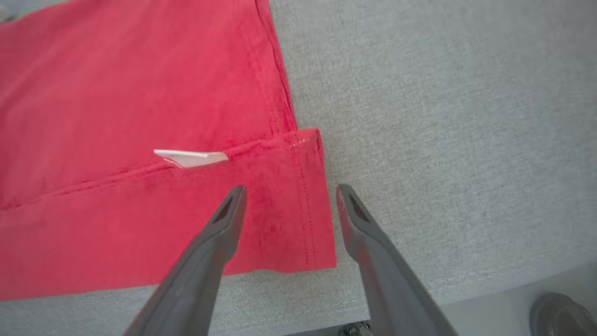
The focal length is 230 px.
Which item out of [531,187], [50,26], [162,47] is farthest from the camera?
[50,26]

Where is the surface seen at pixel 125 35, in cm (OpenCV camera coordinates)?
(-13.1, -11.2, 16.7)

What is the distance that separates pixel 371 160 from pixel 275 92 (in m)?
0.075

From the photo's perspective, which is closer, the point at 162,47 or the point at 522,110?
the point at 522,110

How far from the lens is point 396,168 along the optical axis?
137 millimetres

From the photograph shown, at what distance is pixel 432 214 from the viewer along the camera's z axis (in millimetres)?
133

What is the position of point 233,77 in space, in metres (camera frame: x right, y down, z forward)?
(-0.044, -0.072, 0.153)

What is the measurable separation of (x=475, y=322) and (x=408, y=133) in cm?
12.0

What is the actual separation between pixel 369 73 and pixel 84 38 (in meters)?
0.224

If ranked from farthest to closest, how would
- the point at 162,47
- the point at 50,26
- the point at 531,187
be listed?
the point at 50,26 → the point at 162,47 → the point at 531,187

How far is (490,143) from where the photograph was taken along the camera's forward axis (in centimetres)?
13.2

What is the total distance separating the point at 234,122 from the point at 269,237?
7.7 centimetres

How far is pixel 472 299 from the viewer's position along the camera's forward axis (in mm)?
129

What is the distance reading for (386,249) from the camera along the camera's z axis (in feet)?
0.234

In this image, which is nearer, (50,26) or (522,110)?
(522,110)

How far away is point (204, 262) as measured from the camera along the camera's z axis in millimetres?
69

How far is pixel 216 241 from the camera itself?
2.97 inches

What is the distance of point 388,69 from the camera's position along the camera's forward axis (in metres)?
0.143

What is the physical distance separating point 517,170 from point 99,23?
1.036 feet

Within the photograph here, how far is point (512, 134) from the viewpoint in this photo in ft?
0.430

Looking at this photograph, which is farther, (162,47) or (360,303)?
(162,47)

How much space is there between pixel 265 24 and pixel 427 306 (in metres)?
0.181

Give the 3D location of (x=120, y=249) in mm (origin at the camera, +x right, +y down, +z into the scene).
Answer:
(-122, 45, 153)
